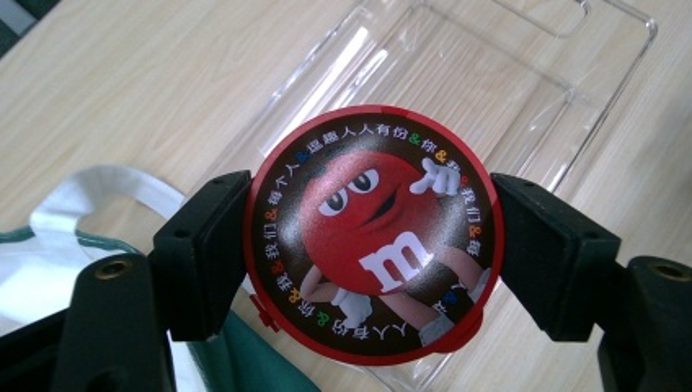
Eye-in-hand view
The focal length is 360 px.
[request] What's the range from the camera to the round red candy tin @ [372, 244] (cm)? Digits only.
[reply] 7.8
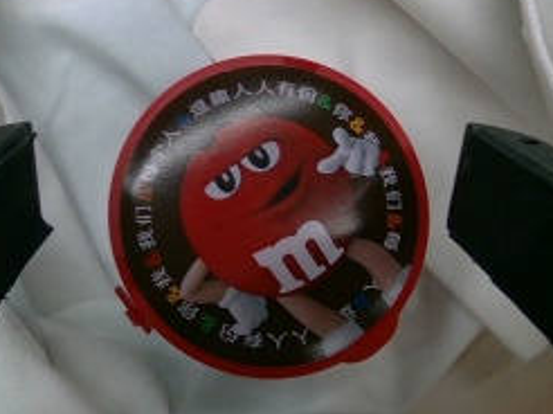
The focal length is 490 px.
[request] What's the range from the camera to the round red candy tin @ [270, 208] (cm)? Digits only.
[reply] 9.5
